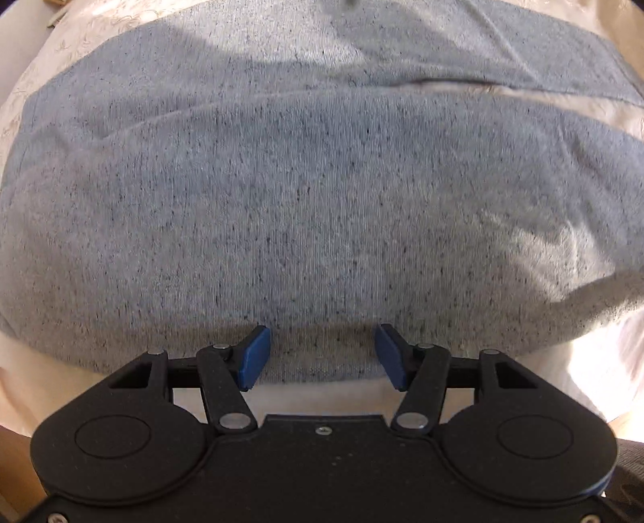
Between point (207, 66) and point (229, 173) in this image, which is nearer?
point (229, 173)

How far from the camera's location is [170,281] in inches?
6.28

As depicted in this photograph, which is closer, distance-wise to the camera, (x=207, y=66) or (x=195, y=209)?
(x=195, y=209)

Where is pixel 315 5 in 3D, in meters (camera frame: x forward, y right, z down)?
(0.200, -0.009, -0.236)

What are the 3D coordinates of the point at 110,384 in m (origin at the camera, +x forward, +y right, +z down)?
(0.069, -0.065, 0.037)

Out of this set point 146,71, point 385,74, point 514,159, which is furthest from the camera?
point 146,71

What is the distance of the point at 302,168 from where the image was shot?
0.523 feet

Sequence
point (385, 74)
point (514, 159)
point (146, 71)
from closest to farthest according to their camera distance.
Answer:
1. point (514, 159)
2. point (385, 74)
3. point (146, 71)

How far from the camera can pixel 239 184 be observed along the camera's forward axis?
16.2cm

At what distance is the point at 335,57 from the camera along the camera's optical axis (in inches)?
7.19

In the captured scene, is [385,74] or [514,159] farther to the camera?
[385,74]

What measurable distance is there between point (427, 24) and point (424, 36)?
2.1cm

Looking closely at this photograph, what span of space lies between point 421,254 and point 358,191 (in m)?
0.047

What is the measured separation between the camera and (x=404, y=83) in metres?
0.174

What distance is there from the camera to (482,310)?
0.148 m

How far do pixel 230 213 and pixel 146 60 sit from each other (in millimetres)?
222

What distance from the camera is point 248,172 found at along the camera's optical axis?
163 mm

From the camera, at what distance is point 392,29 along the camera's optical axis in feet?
0.609

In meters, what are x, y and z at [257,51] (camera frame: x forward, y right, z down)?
(0.192, -0.053, -0.167)

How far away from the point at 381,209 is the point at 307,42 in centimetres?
15.4

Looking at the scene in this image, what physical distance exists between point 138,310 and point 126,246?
0.138 ft

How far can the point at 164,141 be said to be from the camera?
173 millimetres

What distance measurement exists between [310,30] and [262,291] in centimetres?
20.9
